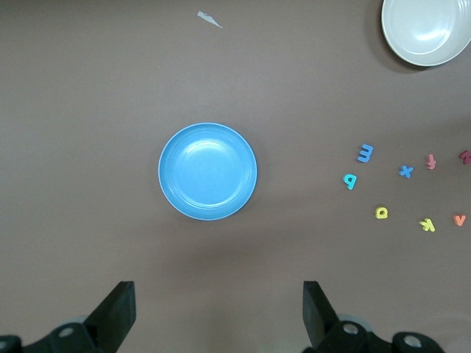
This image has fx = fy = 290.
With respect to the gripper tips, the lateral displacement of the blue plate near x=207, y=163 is 0.053 m to the left.
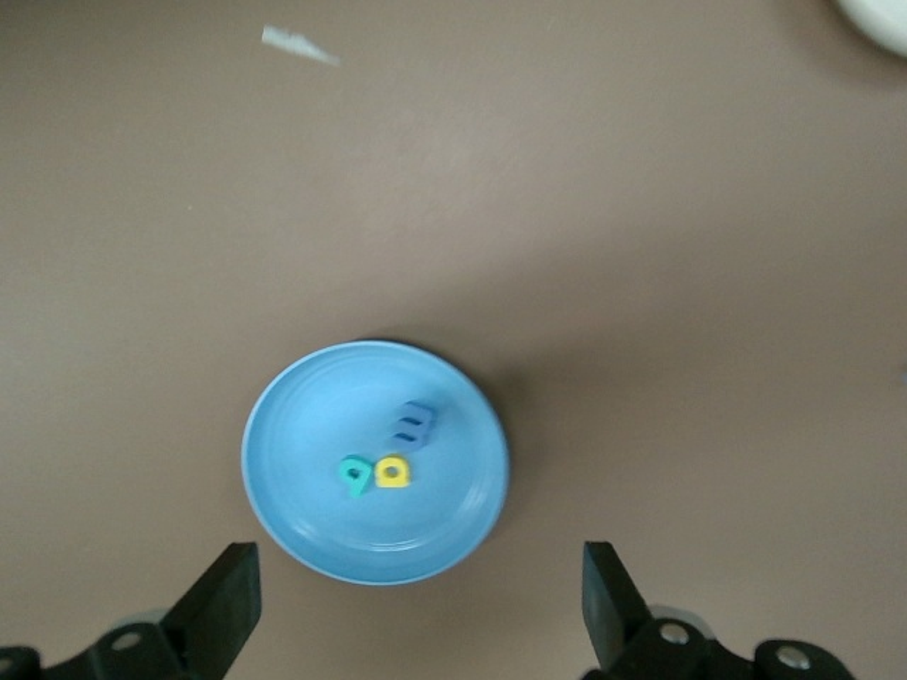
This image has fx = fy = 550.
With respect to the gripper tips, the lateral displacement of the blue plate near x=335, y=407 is 0.083 m to the left.
